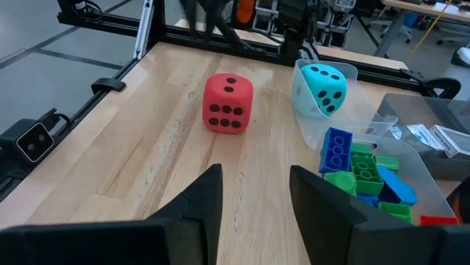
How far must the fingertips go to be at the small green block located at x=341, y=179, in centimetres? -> Looks like 18.7 centimetres.
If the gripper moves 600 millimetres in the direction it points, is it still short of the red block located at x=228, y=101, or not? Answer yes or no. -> No
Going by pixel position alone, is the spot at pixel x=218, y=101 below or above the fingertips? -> In the image, the spot at pixel x=218, y=101 is above the fingertips.
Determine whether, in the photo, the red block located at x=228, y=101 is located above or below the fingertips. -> The red block located at x=228, y=101 appears above the fingertips in the photo.
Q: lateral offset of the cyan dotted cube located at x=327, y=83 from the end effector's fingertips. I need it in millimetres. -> Roughly 155 millimetres to the right for the cyan dotted cube located at x=327, y=83.
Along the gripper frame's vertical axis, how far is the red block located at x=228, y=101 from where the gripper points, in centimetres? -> For the arm to point straight at the red block located at x=228, y=101, its up/down shift in the gripper's own frame is 2.8 centimetres down.
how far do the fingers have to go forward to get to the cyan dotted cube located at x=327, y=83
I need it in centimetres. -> 34.2 centimetres more.
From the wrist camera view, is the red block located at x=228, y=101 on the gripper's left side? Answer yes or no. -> Yes
